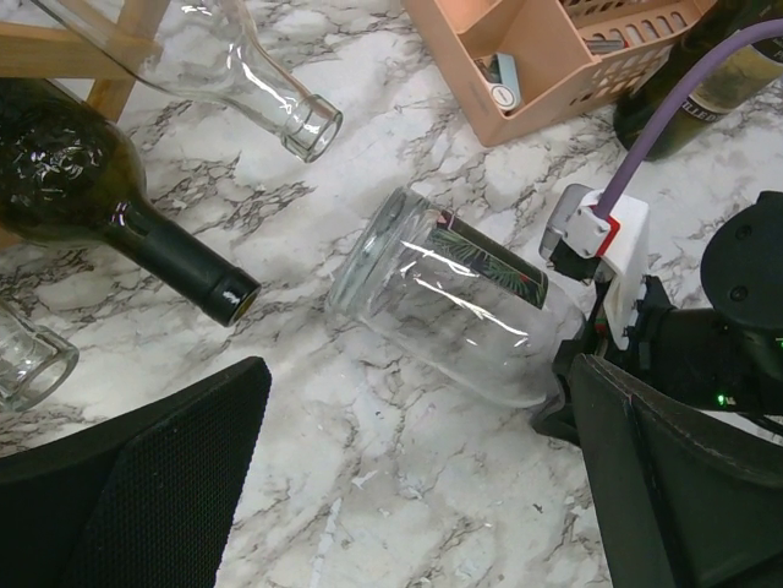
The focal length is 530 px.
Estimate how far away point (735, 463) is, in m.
0.075
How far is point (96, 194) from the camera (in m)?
0.254
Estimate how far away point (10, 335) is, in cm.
18.9
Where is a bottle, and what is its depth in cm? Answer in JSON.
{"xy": [37, 162], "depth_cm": 24.0}
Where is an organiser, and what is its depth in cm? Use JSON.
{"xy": [574, 80], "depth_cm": 40.6}
